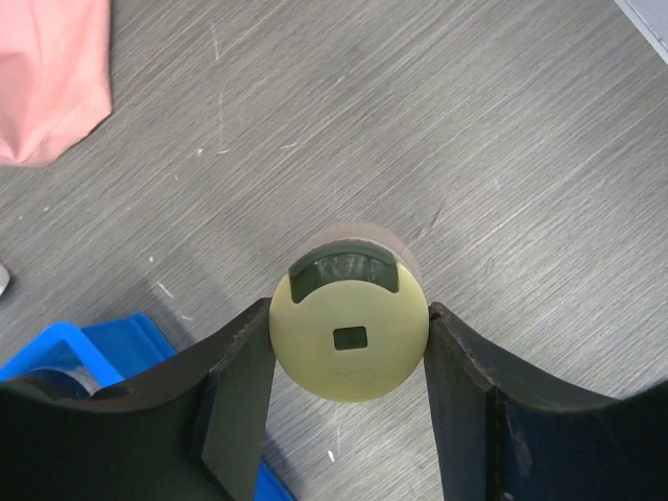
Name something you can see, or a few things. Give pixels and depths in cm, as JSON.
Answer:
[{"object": "beige-lidded jar", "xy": [350, 334], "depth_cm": 12.9}]

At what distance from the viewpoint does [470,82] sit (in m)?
0.315

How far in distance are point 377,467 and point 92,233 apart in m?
0.272

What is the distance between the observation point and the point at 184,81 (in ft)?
1.112

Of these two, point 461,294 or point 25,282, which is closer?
point 461,294

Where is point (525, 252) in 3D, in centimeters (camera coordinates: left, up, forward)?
(-13.4, -0.1, 30.9)

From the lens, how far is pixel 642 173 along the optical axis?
0.300 meters

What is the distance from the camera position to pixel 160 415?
0.209ft

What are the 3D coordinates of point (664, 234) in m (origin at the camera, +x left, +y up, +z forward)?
(-0.228, 0.011, 0.298)

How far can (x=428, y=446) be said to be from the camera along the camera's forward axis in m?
0.315

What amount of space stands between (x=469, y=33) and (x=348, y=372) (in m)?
0.279

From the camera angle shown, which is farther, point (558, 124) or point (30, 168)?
point (30, 168)

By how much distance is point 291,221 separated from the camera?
0.328 meters

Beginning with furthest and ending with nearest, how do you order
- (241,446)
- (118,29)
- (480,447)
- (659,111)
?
(118,29) → (659,111) → (241,446) → (480,447)

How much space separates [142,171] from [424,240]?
214mm

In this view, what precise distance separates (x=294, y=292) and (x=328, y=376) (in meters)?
0.026

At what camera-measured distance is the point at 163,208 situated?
0.340 meters

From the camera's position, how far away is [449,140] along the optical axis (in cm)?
31.6
